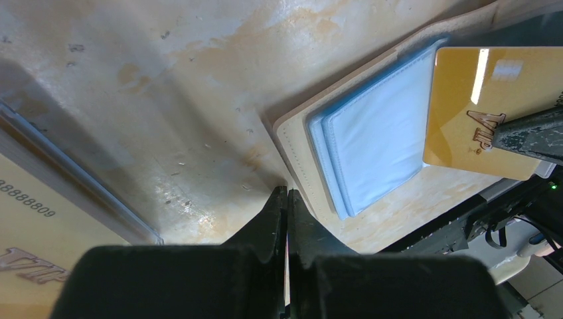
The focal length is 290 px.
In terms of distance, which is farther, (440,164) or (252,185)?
(440,164)

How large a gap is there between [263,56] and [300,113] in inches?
1.11

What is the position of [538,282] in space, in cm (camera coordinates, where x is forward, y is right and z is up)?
(351.5, 312.7, -152.4)

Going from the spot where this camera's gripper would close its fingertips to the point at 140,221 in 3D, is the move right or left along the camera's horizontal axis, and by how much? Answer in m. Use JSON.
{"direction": "left", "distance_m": 0.062}

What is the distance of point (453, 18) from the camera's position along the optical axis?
117 mm

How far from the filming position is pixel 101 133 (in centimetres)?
9.2

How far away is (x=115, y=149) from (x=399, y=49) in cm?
11.4

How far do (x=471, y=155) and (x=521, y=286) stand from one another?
4857mm

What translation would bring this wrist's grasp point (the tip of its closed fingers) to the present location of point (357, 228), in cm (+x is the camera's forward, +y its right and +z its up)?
(7.9, 5.7, -3.6)

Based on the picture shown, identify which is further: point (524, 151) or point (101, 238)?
point (524, 151)

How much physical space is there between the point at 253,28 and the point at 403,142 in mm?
103

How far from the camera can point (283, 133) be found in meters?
0.120

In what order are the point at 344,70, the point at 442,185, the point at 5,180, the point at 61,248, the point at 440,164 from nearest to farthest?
the point at 5,180, the point at 61,248, the point at 344,70, the point at 440,164, the point at 442,185

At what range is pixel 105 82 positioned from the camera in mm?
82

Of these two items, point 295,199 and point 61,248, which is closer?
point 61,248

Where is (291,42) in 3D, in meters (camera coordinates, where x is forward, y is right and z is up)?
(0.097, 0.002, 0.040)

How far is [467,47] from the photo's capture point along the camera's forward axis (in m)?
0.116

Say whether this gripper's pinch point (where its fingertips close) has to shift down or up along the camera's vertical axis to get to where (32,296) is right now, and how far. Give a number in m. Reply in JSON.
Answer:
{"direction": "down", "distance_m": 0.029}

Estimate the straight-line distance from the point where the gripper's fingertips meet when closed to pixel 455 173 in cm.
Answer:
16.3

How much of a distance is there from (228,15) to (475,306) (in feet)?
0.285

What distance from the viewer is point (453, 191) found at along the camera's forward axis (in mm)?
260

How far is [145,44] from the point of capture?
8.0 cm

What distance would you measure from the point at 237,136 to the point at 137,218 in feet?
0.182

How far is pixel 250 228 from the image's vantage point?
91 mm

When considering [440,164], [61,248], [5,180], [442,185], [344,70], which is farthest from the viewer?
[442,185]

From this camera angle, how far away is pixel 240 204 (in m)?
0.145

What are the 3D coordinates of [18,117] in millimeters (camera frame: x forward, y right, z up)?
(76, -72, 11)
